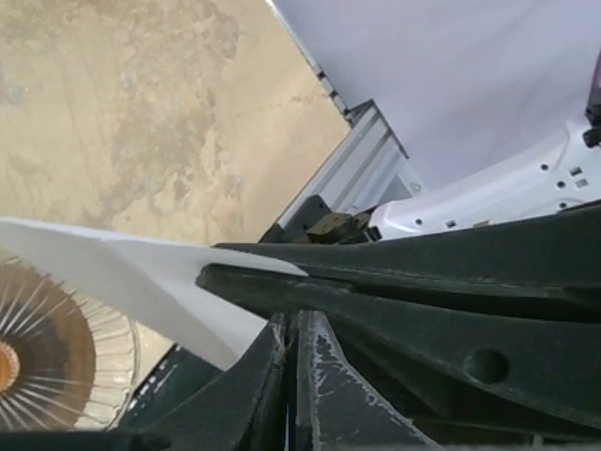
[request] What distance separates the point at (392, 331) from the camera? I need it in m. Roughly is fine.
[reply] It's 0.14 m away.
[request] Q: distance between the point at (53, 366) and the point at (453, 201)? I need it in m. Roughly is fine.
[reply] Around 0.32 m, point to point.
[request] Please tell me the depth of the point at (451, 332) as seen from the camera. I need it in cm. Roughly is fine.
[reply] I'd estimate 14 cm.
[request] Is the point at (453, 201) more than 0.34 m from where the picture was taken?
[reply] yes
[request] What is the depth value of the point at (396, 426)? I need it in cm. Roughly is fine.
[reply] The depth is 8 cm.
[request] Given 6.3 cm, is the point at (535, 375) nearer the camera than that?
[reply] no
